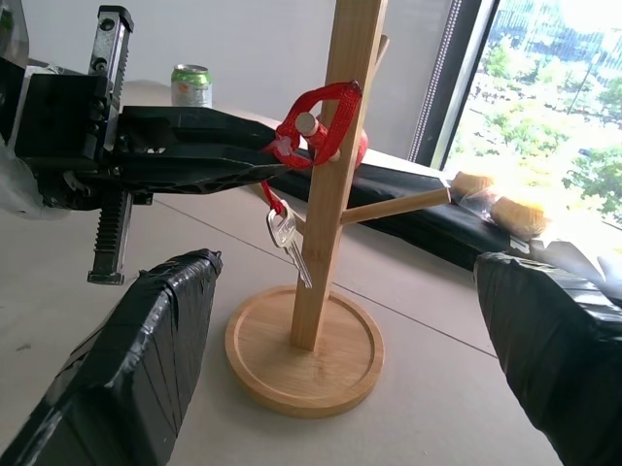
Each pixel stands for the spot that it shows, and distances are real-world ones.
Now find how far the spot at pixel (386, 361) is from the spot at pixel (258, 363).
=> The spot at pixel (386, 361) lies at a distance from the spot at pixel (258, 363) of about 3.8 in.
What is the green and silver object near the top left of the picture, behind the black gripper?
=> It is a drink can.
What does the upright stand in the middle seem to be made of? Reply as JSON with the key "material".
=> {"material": "wood"}
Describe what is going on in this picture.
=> A robot gripper wrapped in black plastic is holding a red strap with keys at a peg on a wooden stand. The stand has a round base and sits on a pale surface, with a drink can behind it. A bright window on the right looks out on greenery.
